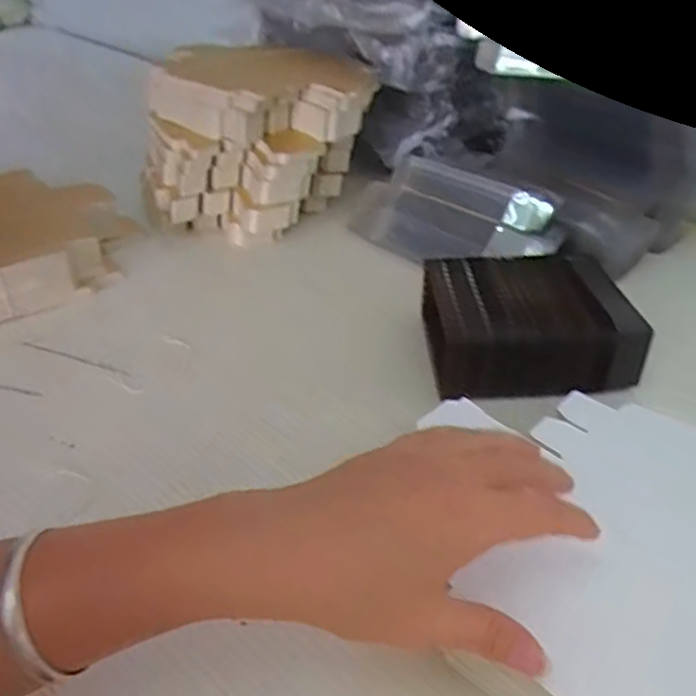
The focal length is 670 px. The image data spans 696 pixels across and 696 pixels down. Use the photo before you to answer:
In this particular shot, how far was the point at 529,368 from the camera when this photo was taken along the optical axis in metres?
0.442

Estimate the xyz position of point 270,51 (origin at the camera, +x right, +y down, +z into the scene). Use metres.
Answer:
(-0.089, -0.341, 0.765)

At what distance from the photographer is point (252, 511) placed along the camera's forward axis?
239 mm

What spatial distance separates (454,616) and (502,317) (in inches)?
9.26

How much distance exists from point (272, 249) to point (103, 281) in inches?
6.07

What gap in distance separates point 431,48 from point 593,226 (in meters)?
0.249

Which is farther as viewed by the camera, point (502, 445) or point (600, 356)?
point (600, 356)

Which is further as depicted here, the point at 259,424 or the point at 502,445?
the point at 259,424

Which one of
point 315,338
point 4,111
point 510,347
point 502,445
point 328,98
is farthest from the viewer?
point 4,111

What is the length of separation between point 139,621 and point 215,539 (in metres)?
0.039

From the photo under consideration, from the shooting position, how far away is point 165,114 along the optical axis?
0.683m

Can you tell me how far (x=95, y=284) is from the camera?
59.0 cm

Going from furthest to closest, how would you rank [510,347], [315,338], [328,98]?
[328,98] → [315,338] → [510,347]

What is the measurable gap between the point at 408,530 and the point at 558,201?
1.448ft

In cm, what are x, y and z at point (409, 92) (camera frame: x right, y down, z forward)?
(6.6, -27.5, 71.4)

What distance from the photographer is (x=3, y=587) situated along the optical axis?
22.8 centimetres

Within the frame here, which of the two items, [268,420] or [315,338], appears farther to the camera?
[315,338]

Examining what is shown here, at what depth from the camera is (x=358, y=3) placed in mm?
659

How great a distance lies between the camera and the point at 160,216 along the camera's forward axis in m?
0.660

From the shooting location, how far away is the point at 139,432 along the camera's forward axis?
1.505 ft

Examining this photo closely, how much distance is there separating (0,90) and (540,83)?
2.129 feet

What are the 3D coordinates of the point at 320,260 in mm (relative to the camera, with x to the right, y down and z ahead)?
(-24, -76, 580)

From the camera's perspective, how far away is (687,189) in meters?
0.567
